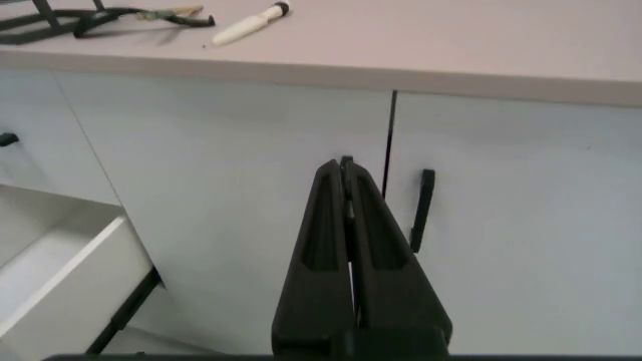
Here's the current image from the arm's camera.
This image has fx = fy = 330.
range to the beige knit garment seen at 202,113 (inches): not in this picture
pixel of the white cabinet door: 241,191
the spot at 168,101 depth (from camera) (inches): 13.1
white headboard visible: no
